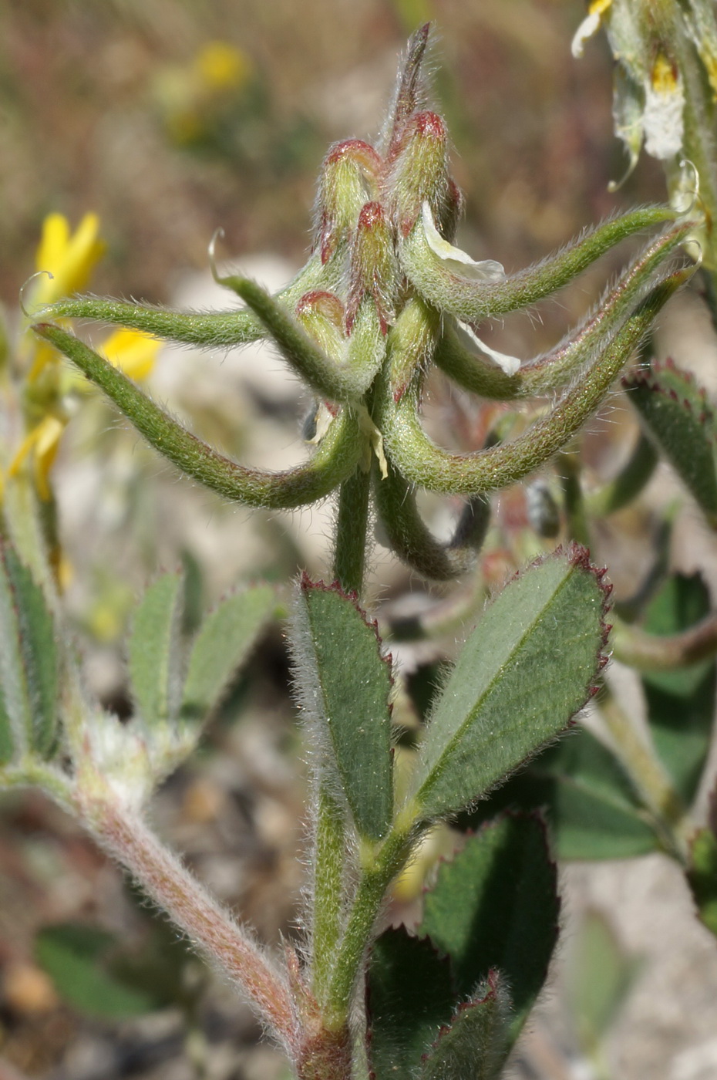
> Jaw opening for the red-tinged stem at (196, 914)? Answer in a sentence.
To grasp the red-tinged stem at (196, 914), the gripper must open about 0.2 centimeters.
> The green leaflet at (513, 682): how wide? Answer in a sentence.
A grasp on the green leaflet at (513, 682) requires a jaw opening of about 0.4 centimeters.
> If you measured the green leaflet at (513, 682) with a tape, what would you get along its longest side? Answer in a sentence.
The length of the green leaflet at (513, 682) is about 1.1 centimeters.
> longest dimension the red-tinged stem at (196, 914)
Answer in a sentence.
Based on the photo, the length of the red-tinged stem at (196, 914) is estimated at 1.3 centimeters.
